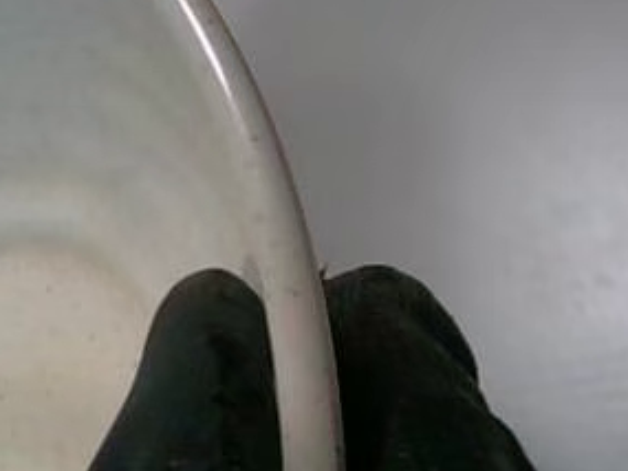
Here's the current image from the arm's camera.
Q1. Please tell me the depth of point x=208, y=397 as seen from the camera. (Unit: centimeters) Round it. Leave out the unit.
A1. 7

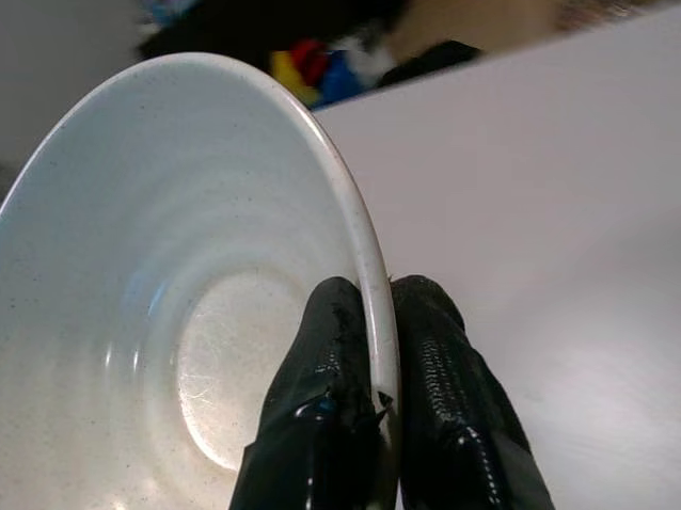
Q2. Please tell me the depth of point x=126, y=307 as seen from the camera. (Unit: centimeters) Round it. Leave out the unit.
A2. 16

